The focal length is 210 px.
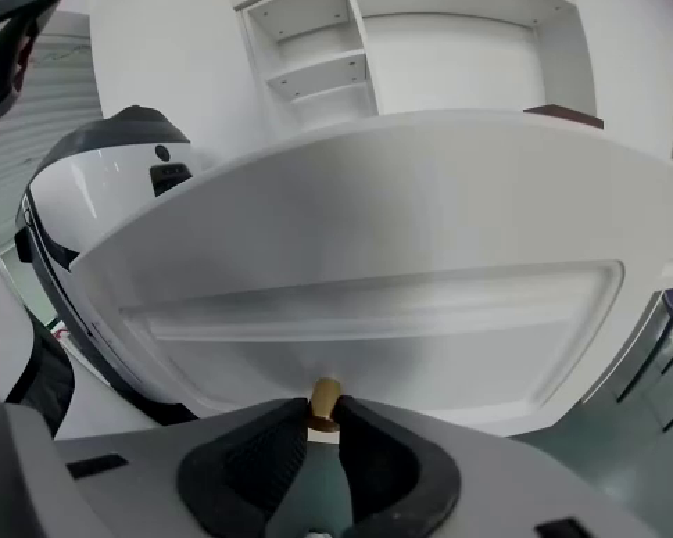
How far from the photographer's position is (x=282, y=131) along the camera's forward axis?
20.71 inches

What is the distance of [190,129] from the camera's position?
0.693 metres

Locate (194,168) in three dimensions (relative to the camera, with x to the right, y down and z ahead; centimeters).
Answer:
(-44.4, -33.5, 56.7)

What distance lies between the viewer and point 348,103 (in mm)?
628

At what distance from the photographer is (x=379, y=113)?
45.2cm

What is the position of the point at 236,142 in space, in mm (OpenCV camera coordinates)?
(-380, -507, 719)

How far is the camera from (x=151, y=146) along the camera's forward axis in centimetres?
39.6

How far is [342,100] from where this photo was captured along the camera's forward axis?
626 millimetres

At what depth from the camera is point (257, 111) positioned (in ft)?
2.166

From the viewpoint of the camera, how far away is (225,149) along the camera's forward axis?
2.409 ft

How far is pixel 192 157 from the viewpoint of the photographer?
1.836 feet
